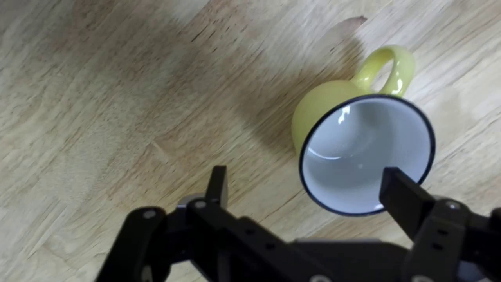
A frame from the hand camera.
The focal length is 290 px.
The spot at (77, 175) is 0.0 cm above the tabletop.
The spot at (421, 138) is 8.0 cm above the tabletop.
